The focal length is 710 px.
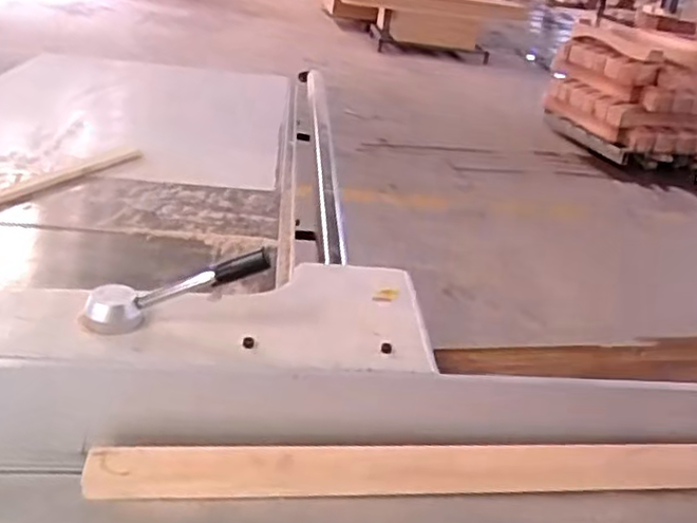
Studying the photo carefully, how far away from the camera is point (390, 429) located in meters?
0.571

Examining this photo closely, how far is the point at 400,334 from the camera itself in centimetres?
67.4

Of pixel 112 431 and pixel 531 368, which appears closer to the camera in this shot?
pixel 112 431

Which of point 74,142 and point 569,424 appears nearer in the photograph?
point 569,424

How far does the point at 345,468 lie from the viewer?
0.548 m

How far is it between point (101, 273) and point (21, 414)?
336 mm

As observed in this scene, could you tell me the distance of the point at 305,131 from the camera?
157.9cm

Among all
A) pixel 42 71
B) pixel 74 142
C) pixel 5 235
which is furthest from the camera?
pixel 42 71

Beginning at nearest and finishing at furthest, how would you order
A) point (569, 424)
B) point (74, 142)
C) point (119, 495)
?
1. point (119, 495)
2. point (569, 424)
3. point (74, 142)

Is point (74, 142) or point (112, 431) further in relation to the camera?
point (74, 142)

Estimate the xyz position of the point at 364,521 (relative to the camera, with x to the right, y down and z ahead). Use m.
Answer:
(0.013, 0.192, 0.525)

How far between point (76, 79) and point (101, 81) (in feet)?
0.186

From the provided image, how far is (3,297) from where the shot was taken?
65.8 cm

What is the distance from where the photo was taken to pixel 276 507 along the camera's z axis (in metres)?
0.532

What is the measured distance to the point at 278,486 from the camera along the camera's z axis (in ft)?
1.747

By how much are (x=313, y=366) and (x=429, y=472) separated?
137mm

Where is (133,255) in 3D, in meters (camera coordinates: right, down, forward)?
(-0.261, -0.008, 0.892)

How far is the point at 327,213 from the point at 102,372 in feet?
2.277

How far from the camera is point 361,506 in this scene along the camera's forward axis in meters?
0.537

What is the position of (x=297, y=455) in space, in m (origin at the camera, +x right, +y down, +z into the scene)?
(-0.038, 0.149, 0.548)

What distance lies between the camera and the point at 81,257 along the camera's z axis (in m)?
0.878

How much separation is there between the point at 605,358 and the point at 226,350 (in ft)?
3.105

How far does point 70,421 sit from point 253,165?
0.765m
